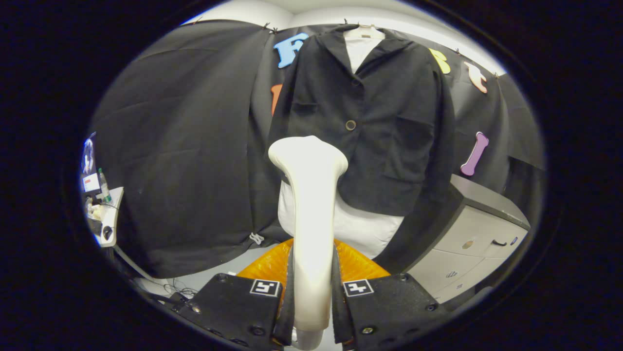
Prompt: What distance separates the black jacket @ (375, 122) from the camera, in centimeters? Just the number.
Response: 31.3

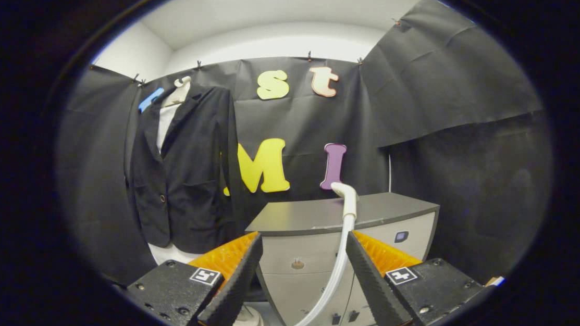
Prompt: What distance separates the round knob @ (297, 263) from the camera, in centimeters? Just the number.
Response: 34.8

